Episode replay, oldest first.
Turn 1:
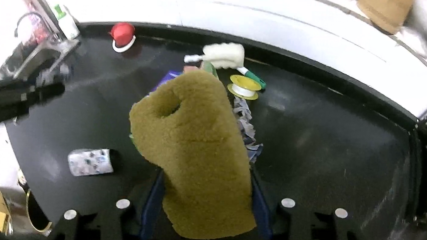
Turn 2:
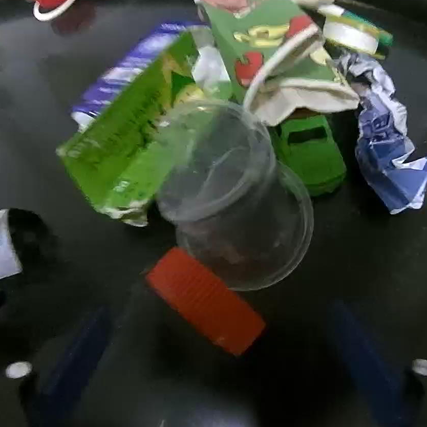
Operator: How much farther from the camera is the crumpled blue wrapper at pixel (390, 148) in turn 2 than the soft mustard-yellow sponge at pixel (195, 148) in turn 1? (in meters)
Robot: 0.042 metres
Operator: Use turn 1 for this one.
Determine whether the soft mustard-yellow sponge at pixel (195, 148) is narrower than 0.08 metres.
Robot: yes
